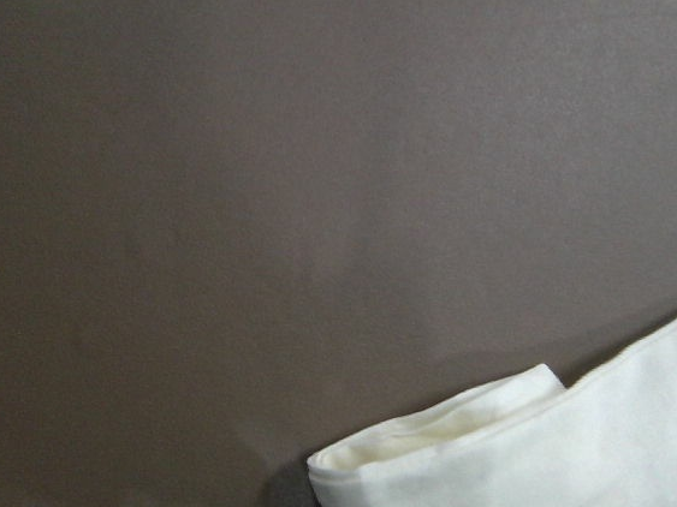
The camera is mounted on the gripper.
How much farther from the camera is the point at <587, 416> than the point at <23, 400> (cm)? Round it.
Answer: Approximately 3 centimeters.
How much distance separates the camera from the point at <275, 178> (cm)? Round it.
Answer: About 17 centimeters.
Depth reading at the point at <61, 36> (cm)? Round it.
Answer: Approximately 15 centimeters.
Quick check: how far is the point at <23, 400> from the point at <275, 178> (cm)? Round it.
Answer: My estimate is 9 centimeters.
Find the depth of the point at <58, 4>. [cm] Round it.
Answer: Around 15 centimeters.
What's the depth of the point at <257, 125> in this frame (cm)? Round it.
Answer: It's roughly 16 centimeters from the lens.
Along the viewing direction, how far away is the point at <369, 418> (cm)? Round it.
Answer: It's about 17 centimeters away.
